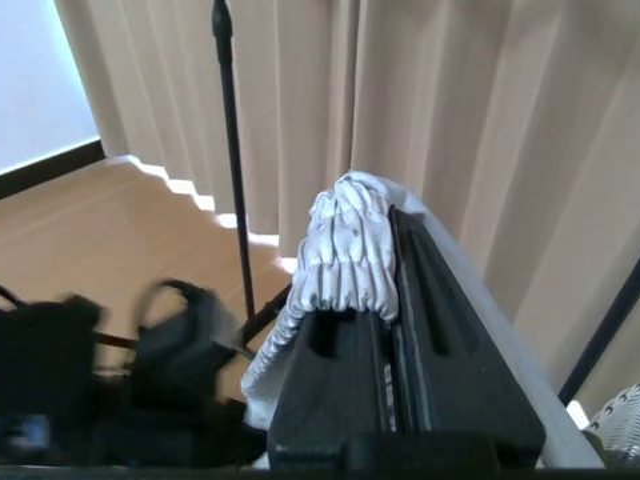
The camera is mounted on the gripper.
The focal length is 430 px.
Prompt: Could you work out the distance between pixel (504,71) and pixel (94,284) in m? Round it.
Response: 1.2 m

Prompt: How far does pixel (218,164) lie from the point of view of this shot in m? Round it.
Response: 1.3 m

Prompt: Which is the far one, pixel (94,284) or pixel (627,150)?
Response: pixel (94,284)

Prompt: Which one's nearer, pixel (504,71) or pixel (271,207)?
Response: pixel (504,71)

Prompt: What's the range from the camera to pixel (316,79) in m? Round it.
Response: 0.9 m

